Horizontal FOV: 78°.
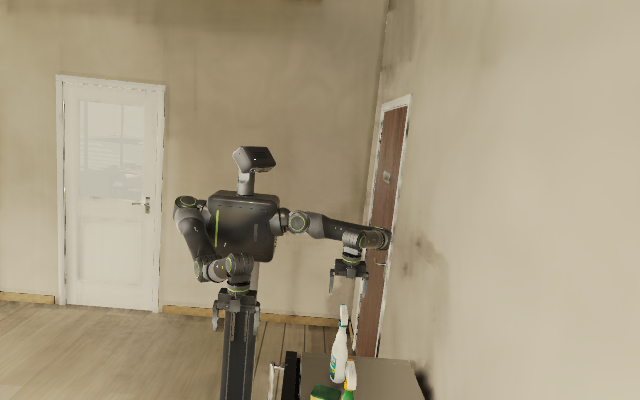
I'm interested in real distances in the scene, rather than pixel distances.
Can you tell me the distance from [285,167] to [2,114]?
242.9 centimetres

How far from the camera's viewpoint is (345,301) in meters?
3.70

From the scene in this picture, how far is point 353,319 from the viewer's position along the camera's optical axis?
11.727 feet

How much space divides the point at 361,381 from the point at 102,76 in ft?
10.47

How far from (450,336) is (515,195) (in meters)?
0.59

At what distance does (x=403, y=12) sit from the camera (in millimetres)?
2637

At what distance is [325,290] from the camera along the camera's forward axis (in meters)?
3.68

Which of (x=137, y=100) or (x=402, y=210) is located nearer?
(x=402, y=210)

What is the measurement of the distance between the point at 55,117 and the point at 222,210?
2658mm

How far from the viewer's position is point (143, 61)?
10.811 feet

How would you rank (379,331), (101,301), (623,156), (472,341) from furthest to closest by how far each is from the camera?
(101,301), (379,331), (472,341), (623,156)

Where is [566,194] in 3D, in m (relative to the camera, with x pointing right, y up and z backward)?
(0.514, 0.011, -0.823)

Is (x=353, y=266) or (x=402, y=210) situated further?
(x=402, y=210)

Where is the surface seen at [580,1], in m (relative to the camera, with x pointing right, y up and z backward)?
(0.551, 0.420, -0.835)

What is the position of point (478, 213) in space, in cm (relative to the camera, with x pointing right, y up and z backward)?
(49.3, -4.2, -122.7)

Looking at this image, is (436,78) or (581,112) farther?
(436,78)

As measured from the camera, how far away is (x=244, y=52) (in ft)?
10.83

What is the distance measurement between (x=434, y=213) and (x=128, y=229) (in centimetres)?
291.2

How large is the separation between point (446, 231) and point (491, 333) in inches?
18.68

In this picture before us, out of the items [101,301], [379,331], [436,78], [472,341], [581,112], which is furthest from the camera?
[101,301]

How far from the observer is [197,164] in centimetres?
345.1

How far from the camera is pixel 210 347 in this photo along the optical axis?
3.19 m

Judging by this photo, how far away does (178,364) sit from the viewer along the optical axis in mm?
2924
